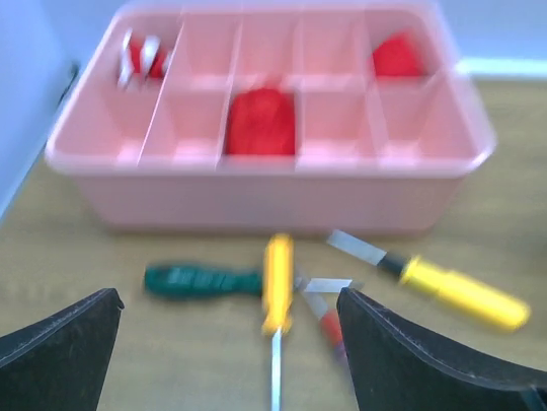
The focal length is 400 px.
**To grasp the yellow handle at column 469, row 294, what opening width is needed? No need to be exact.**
2 centimeters

